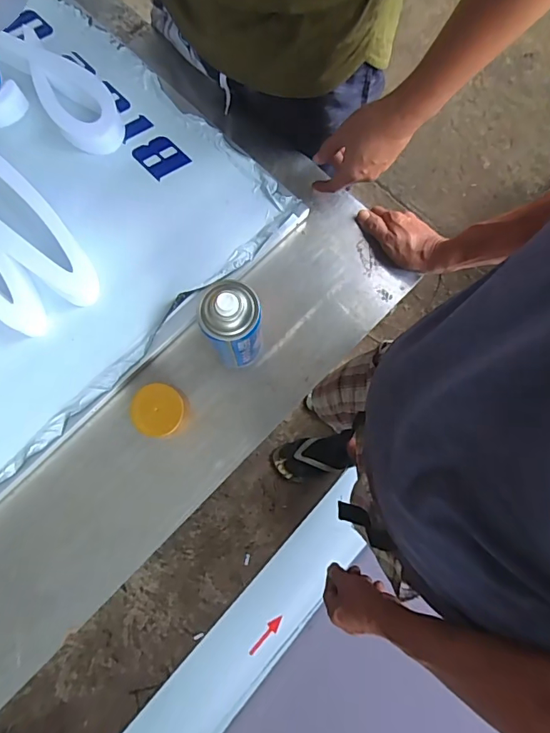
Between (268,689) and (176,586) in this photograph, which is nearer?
(268,689)

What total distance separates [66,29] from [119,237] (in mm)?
374

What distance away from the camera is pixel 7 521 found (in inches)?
21.61

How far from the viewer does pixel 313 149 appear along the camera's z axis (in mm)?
640

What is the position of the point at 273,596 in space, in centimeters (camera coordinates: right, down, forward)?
(-0.8, 59.2, 126.6)

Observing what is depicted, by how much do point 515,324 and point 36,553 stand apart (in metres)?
0.56

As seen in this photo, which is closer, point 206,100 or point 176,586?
point 206,100

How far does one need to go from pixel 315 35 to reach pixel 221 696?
1.37m

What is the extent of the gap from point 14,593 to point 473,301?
584mm

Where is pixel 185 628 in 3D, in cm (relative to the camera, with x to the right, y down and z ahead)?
(-23.9, 68.0, 126.6)

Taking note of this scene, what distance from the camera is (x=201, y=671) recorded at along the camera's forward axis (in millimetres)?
1227

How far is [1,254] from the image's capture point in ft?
1.82

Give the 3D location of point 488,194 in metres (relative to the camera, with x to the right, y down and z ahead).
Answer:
(0.680, -0.554, 1.482)

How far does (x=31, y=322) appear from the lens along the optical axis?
57.0 cm

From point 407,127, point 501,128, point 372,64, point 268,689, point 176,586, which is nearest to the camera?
point 407,127

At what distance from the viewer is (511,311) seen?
0.939ft

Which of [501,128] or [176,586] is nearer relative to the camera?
[176,586]

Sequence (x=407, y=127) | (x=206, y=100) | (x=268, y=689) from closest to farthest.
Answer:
1. (x=407, y=127)
2. (x=206, y=100)
3. (x=268, y=689)

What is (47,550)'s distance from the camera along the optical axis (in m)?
0.56

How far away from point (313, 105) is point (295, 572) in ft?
3.65

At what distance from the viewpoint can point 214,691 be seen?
120.5cm

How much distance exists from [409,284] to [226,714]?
1.12m

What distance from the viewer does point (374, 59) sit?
0.55m
